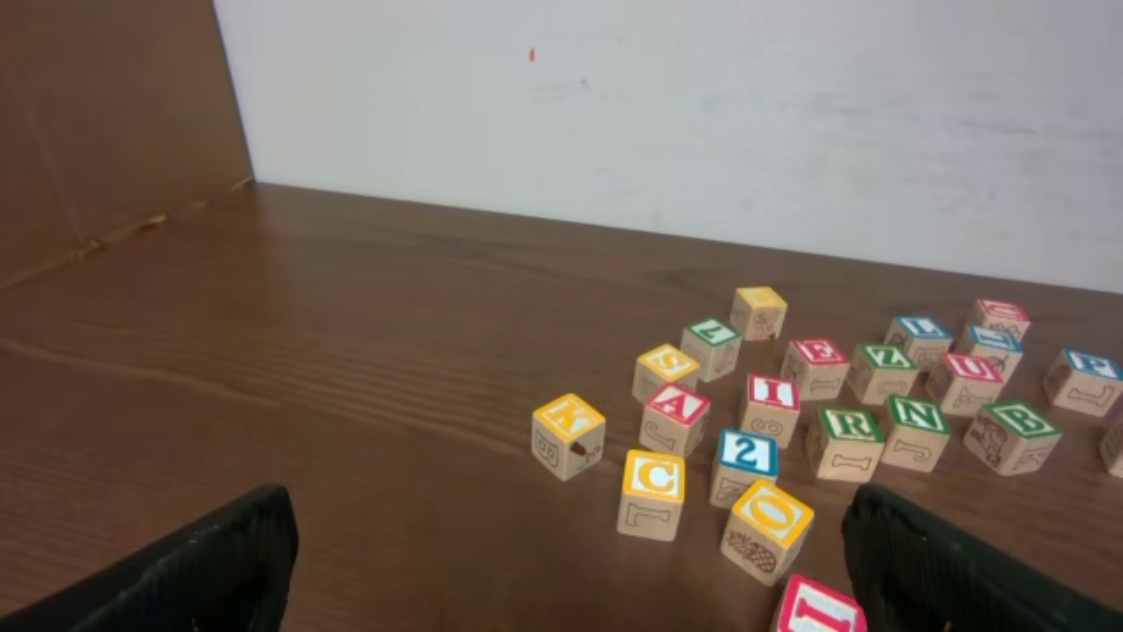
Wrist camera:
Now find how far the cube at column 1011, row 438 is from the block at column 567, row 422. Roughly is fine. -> About 25 cm.
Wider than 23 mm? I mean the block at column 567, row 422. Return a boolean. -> True
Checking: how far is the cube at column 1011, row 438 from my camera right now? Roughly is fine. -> About 32 cm.
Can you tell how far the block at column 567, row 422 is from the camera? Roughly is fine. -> About 31 cm.
